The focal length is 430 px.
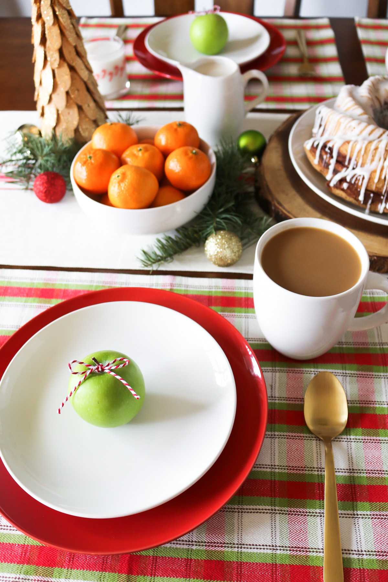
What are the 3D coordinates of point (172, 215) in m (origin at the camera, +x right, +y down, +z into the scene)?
(-0.04, -0.13, 0.74)

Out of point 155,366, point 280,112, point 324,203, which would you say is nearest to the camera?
point 155,366

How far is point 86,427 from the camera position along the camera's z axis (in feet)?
1.65

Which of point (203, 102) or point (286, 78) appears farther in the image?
point (286, 78)

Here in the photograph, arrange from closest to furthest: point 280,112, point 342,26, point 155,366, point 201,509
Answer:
point 201,509, point 155,366, point 280,112, point 342,26

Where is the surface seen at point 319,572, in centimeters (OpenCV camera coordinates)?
(13, 29, 44)

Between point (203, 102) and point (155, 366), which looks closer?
point (155, 366)

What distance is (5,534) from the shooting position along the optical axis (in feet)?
1.54

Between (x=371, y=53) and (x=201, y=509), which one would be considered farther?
(x=371, y=53)

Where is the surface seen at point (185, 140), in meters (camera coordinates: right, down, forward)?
(-0.01, -0.27, 0.78)

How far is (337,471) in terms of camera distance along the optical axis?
20.4 inches

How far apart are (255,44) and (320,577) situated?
4.00 ft

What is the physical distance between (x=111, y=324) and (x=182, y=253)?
249mm

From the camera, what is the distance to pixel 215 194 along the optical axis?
2.68 feet

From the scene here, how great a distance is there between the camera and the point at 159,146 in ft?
2.59

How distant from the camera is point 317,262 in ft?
1.88

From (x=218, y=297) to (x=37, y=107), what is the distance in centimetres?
63

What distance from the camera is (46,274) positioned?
0.75 metres

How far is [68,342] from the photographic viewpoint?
0.58 m

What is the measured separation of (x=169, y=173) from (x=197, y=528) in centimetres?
55

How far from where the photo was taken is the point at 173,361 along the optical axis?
0.56m

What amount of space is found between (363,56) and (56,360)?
1234mm

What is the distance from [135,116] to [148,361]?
75cm
